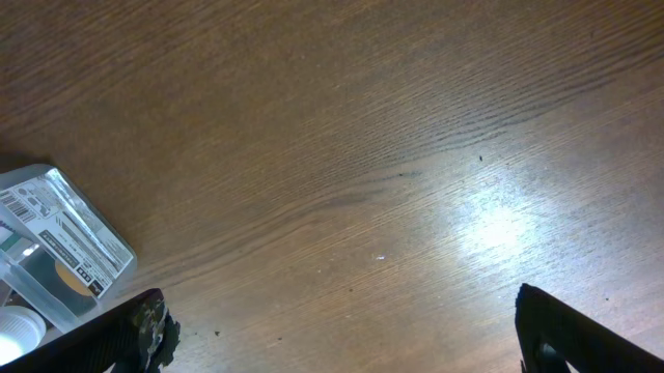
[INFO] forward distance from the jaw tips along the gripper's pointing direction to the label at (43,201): 0.13 m
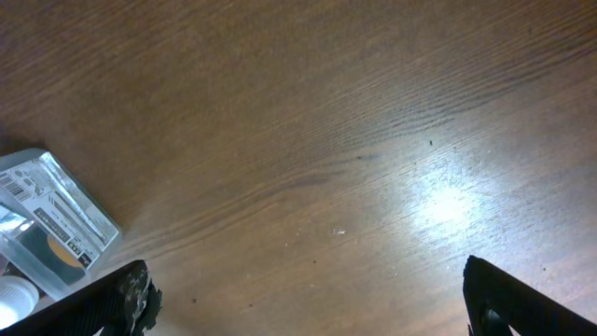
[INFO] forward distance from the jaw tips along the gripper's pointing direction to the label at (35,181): 0.13 m
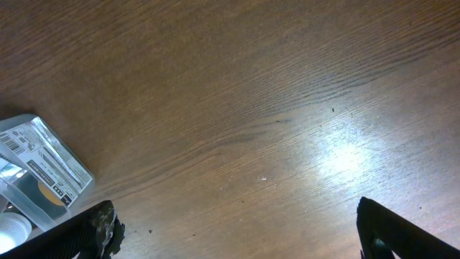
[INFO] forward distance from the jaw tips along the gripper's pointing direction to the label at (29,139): 0.13 m
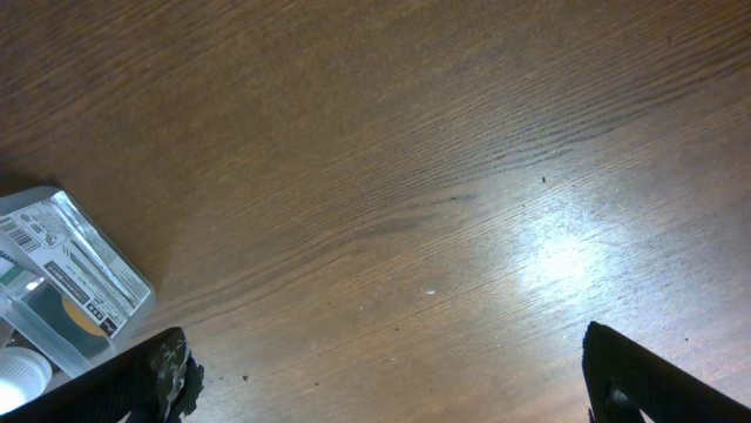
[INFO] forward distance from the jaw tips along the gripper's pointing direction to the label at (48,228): 0.13 m
